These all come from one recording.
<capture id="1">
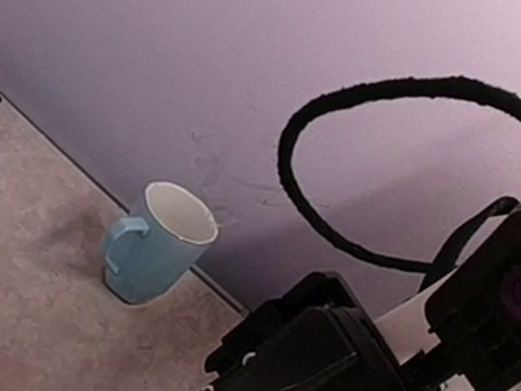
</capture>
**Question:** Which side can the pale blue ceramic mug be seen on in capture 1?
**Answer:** Left.

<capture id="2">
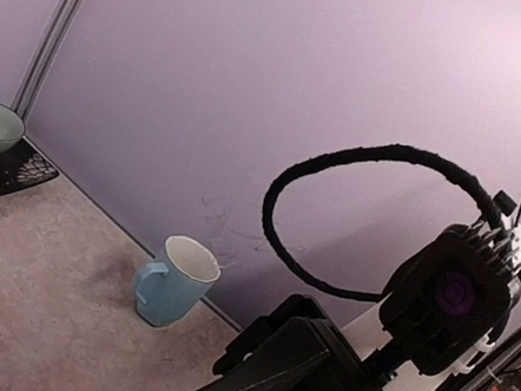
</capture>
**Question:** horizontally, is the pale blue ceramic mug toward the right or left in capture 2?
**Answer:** Left.

